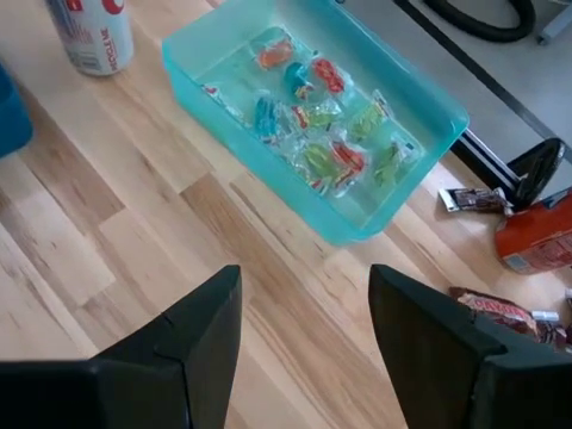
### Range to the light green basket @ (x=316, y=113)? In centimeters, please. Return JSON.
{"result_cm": 41.3}

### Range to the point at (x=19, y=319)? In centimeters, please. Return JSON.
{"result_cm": 29.7}

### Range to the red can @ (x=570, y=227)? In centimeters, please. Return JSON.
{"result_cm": 33.2}

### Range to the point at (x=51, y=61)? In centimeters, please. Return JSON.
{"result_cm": 38.3}

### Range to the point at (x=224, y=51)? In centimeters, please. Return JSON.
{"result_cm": 42.3}

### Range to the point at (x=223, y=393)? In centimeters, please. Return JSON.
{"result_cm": 8.3}

